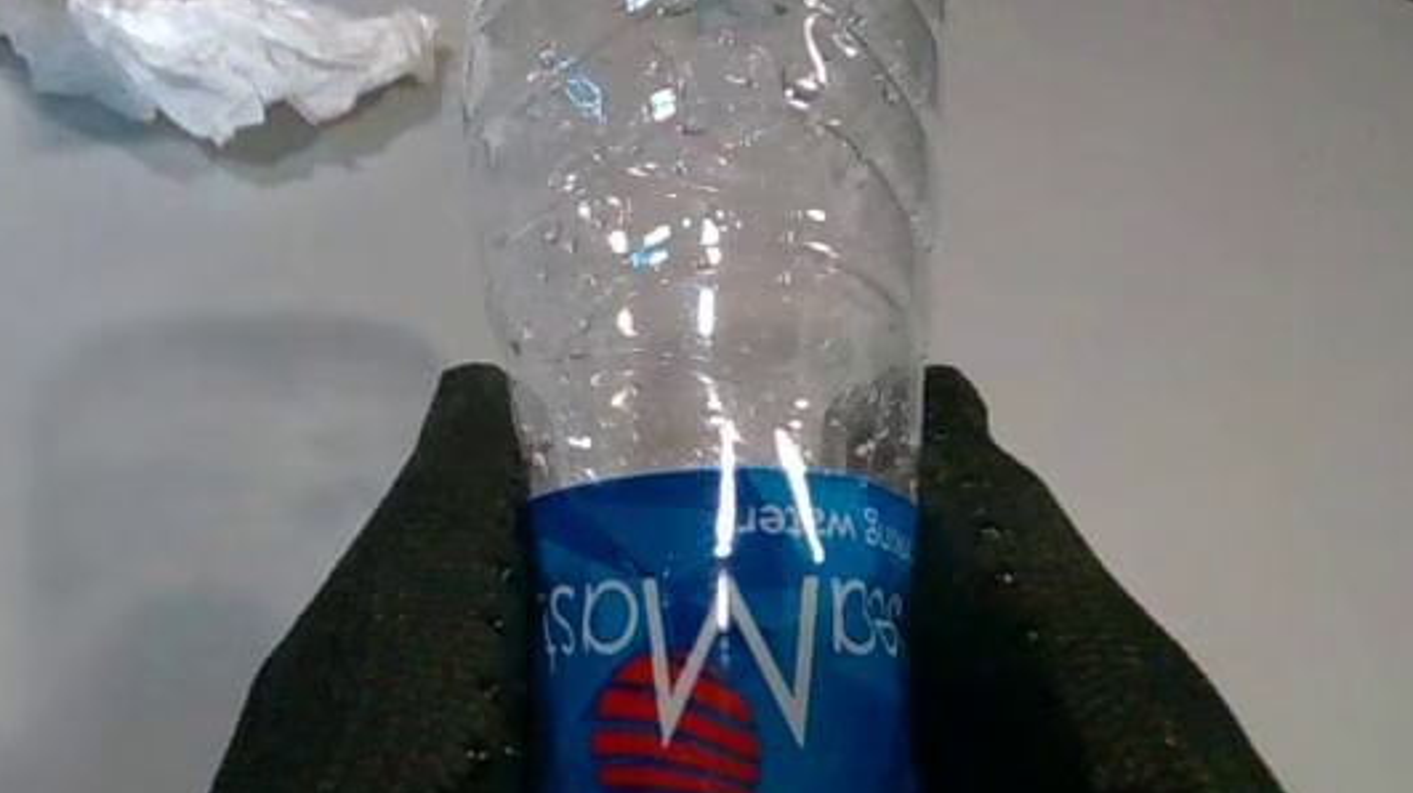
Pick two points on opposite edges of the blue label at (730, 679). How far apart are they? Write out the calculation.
Real size ≈ 2.4 cm
Endpoints: (536, 686), (906, 674)
Apparent size = √((906 - 536)² + (686 - 674)²) = 370 px
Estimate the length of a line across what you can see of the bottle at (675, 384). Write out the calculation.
Real size ≈ 3.0 cm
Endpoints: (516, 386), (918, 383)
Apparent size = √((918 - 516)² + (386 - 383)²) = 402 px
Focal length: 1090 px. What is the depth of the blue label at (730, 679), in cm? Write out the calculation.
Depth = focal length · real size / apparent size = 1090 · 2.4 / 370 = 7.1 cm
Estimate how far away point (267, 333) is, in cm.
15.6
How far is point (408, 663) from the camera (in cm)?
6.2
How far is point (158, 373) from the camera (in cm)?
14.5
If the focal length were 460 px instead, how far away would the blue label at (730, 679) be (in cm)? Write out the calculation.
Depth = focal length · real size / apparent size = 460 · 2.4 / 370 = 3.0 cm
